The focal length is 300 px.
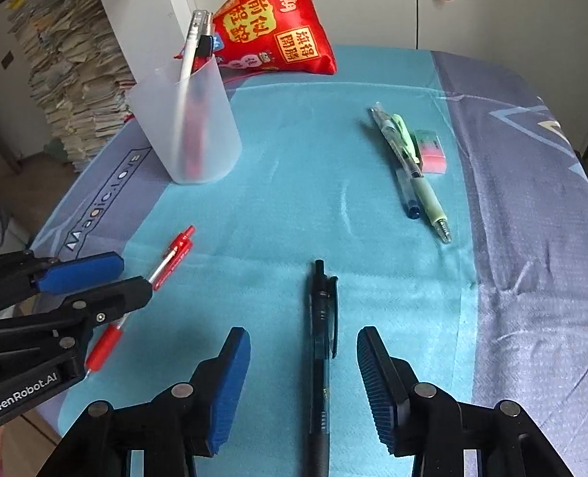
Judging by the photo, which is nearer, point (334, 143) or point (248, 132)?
point (334, 143)

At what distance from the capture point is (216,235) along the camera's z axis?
204 millimetres

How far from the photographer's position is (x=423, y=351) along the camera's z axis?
0.134 metres

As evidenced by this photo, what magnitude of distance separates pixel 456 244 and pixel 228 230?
0.503 feet

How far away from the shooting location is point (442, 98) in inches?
10.58

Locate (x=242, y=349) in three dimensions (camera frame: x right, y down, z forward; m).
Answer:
(-0.019, 0.041, 0.103)

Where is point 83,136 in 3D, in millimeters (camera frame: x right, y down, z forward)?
(-1038, -521, 1133)

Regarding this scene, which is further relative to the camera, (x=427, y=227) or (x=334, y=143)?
(x=334, y=143)

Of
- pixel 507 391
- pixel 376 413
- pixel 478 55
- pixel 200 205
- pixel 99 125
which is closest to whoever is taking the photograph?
pixel 376 413

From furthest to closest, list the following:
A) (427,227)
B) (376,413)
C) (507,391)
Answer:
(427,227)
(507,391)
(376,413)

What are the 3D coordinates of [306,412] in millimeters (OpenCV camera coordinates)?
(5, 85, 127)

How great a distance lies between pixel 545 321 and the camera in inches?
4.80

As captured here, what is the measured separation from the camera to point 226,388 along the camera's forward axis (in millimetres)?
78

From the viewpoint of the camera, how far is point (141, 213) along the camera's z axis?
0.775 ft

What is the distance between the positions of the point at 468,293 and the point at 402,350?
5.2 centimetres

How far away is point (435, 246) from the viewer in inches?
6.63

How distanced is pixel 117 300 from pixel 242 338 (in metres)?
0.075

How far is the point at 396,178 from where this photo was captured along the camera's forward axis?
210 mm

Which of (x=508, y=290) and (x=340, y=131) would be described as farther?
(x=340, y=131)

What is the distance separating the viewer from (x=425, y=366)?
12.9 cm

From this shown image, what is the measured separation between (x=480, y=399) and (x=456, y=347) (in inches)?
1.26

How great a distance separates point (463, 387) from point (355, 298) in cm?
7.8

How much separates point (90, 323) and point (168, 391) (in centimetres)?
6.4
